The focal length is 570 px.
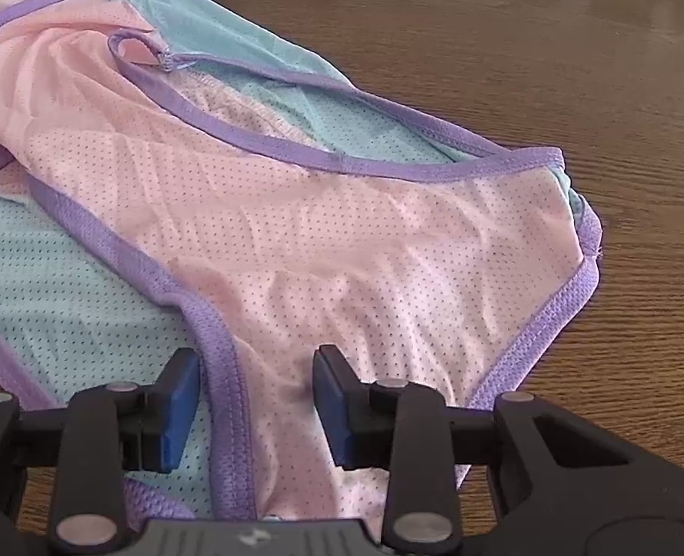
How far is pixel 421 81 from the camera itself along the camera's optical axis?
0.296 meters

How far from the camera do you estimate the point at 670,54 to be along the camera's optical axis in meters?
0.377

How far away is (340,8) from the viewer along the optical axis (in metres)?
0.349

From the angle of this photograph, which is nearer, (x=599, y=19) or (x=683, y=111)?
(x=683, y=111)

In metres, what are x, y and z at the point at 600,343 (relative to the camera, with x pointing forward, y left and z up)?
(0.197, -0.096, -0.025)

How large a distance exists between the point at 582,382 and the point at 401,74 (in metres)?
0.192

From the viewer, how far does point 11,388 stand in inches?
6.21

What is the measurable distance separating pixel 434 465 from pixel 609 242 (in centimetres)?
19.2

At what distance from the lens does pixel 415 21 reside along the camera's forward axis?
34.7 cm

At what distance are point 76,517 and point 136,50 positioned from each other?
28.6cm

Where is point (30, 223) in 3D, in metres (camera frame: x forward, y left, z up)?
(0.200, 0.120, 0.020)

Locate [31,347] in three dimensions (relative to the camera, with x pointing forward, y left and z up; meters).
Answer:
(0.169, 0.101, -0.025)

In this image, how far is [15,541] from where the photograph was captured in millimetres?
49

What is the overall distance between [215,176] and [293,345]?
0.087m

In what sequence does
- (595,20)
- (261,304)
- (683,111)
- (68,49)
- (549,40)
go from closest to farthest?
1. (261,304)
2. (68,49)
3. (683,111)
4. (549,40)
5. (595,20)

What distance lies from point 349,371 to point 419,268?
0.088m

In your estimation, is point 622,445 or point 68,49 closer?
point 622,445

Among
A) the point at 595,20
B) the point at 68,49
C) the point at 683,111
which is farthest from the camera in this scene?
the point at 595,20

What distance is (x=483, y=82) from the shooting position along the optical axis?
303 mm

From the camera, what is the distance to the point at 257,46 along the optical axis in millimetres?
295

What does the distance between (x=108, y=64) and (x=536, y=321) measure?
24.4cm

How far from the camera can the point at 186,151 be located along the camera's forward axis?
0.760 ft
